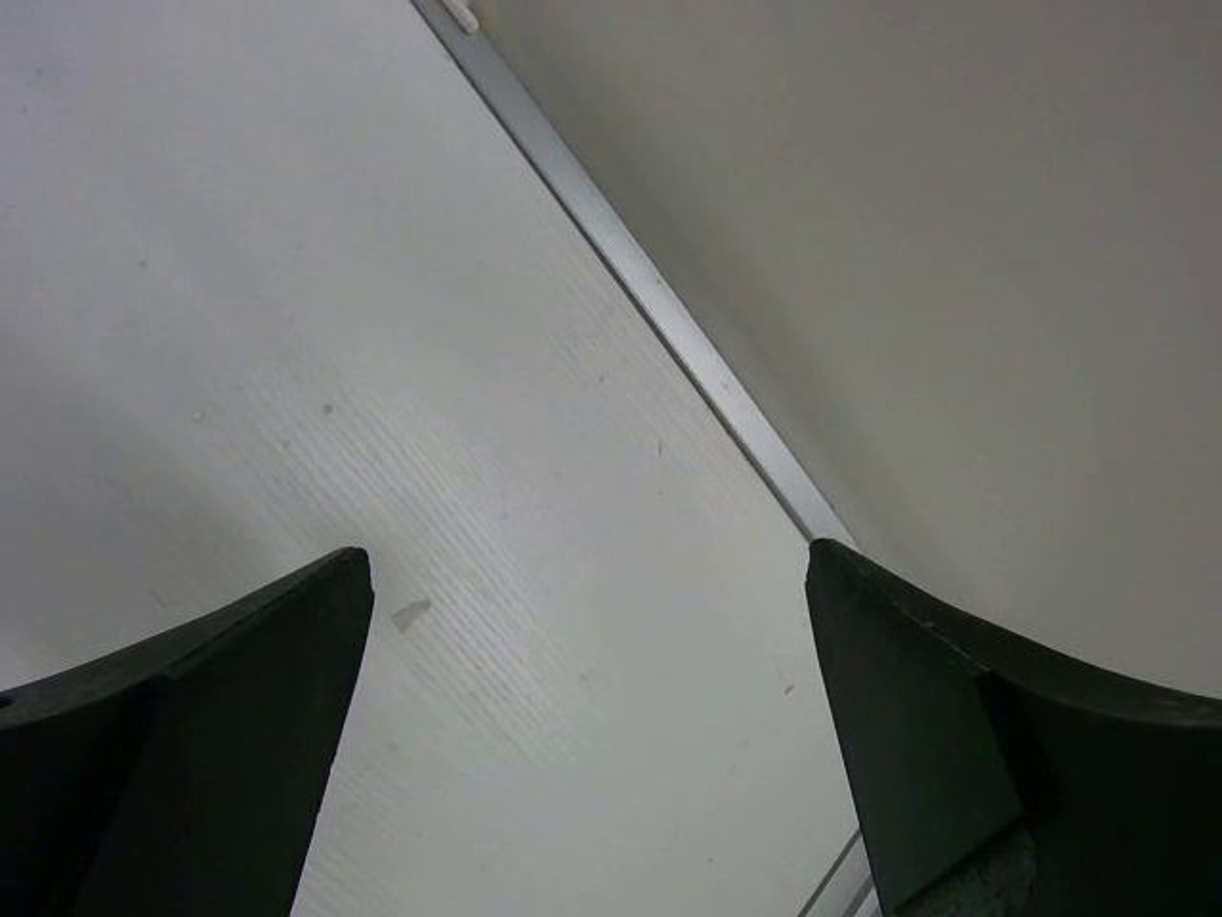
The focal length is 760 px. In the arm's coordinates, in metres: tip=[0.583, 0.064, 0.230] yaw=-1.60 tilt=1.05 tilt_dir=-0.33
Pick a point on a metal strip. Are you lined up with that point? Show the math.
Metal strip: pixel (846, 883)
Spot straight below the gripper: (396, 555)
Offset right in the picture ≈ 0.253 m
Offset up in the picture ≈ -0.189 m
Picture right, in the arm's axes = (cos(yaw), sin(yaw)) = (cos(-1.60), sin(-1.60)) = (-0.029, -1.000)
Picture up, in the arm's axes = (-sin(yaw), cos(yaw)) = (1.000, -0.029)
Move = offset right · picture right + offset up · picture up = 0.253 · (-0.029, -1.000) + (-0.189) · (1.000, -0.029) = (-0.196, -0.248) m
New position = tip + move = (0.583, 0.064) + (-0.196, -0.248) = (0.387, -0.184) m
Distance to move = √((-0.196)² + (-0.248)²) = 0.316 m
Lined up (within 0.02 m)? 0.316 ≥ 0.02, so no
